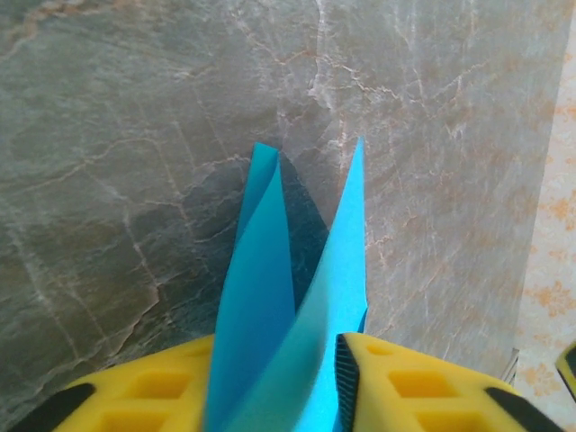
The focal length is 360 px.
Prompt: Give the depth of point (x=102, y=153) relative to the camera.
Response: Looks like 3.0 inches.

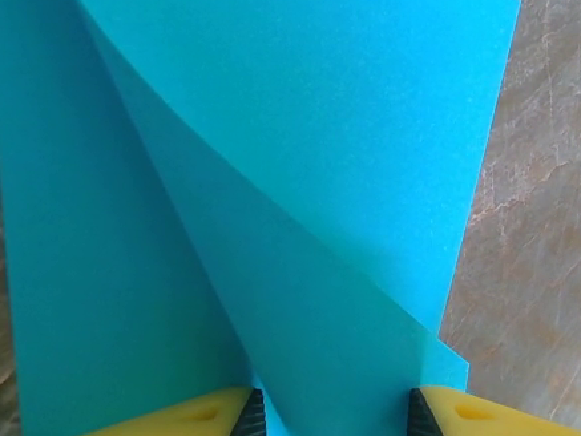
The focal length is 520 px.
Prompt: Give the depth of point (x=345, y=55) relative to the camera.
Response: Looks like 3.1 inches.

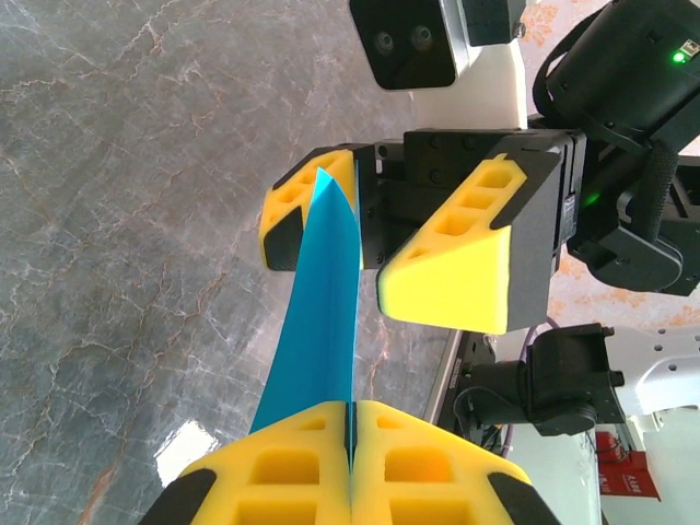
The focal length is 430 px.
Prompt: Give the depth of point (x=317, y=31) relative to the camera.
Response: Looks like 16.3 inches.

